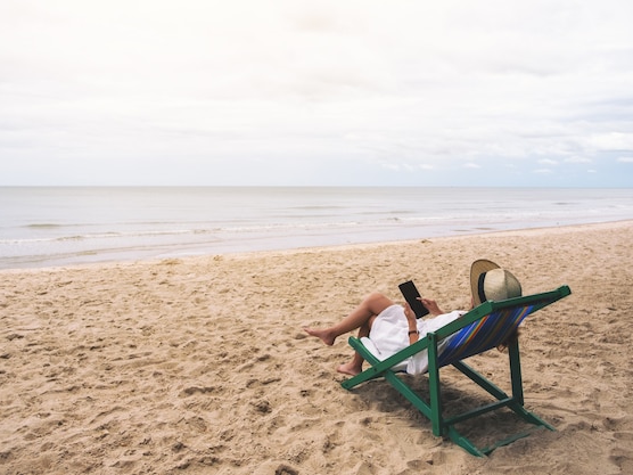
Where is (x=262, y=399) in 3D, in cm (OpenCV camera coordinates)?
(-41, 123, 360)

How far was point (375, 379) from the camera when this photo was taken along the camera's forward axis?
3.94 metres

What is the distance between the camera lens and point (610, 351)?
14.8ft

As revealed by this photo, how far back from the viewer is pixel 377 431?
3132 millimetres

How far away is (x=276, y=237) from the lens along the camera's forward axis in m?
18.2

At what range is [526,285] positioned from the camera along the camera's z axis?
7.61 meters

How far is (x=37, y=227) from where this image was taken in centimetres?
2245

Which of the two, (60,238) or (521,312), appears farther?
(60,238)

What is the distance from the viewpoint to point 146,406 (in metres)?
3.51

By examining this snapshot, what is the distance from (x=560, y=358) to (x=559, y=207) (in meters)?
42.2

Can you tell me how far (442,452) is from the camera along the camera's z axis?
2.84m

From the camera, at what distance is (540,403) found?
3.48 metres

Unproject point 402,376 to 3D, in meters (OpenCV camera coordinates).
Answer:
(0.73, 1.18, 4.03)

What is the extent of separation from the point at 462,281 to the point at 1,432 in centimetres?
646

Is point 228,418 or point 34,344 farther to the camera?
point 34,344

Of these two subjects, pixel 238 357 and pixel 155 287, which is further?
pixel 155 287

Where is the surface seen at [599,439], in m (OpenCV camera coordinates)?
(1.76, 1.25, 2.95)

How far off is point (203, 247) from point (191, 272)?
6746mm

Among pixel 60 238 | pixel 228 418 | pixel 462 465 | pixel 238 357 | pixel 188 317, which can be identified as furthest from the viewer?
pixel 60 238

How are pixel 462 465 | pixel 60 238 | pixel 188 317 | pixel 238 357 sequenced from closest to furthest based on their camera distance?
pixel 462 465
pixel 238 357
pixel 188 317
pixel 60 238

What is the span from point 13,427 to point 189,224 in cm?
2126

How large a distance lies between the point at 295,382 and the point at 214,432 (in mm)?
919

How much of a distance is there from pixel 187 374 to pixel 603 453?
10.1 ft
